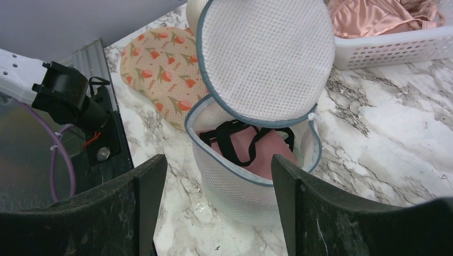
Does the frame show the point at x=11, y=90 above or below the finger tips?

In the frame, the point at x=11, y=90 is above the finger tips.

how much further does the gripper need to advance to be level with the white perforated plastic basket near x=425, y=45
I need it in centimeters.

The white perforated plastic basket near x=425, y=45 is 21.8cm ahead.

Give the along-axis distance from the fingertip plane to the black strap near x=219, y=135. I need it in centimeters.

About 9.2cm.

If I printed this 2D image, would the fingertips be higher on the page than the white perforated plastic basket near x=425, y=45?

No.

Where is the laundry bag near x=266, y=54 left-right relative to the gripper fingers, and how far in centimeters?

It's 4.6cm to the right.

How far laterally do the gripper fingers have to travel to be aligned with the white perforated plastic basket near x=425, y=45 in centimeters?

Roughly 29.2cm to the right.

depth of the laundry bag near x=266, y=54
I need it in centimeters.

The camera is 22.9cm from the laundry bag near x=266, y=54.

